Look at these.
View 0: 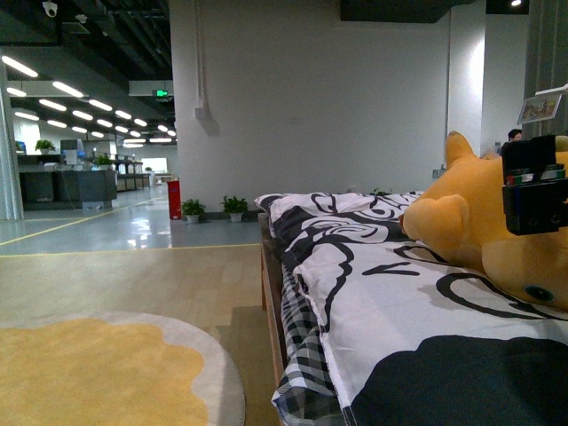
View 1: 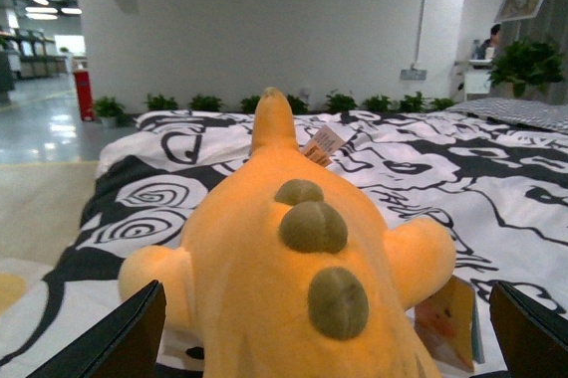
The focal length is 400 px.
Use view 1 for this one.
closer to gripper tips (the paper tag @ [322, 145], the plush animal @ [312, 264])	the plush animal
